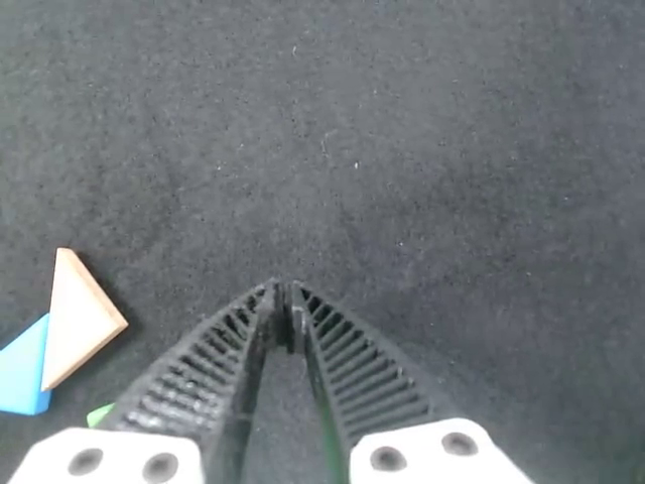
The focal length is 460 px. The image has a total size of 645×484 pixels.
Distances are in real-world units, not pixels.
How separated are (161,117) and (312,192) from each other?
62 millimetres

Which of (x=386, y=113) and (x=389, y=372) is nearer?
(x=389, y=372)

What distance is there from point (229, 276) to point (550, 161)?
0.376 ft

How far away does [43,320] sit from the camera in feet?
0.51

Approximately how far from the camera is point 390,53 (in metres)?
0.16

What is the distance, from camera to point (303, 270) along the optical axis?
0.16 meters

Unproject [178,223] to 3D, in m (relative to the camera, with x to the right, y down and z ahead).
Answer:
(-0.049, -0.004, 0.162)

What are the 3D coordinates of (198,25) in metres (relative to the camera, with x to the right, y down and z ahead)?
(-0.043, -0.076, 0.167)

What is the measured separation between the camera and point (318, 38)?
162mm

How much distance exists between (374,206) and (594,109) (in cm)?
7.9

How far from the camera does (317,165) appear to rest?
159mm

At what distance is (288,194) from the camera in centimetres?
15.9

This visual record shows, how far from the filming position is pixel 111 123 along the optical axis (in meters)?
0.17

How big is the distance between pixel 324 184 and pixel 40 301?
0.11 metres

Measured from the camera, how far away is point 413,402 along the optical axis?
8.7cm

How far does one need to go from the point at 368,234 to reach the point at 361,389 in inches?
2.88

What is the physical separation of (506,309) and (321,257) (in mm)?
62

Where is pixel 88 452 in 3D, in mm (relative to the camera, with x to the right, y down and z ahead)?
(-37, 35, 74)

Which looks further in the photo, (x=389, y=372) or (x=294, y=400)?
(x=294, y=400)

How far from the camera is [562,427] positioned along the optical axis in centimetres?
14.5
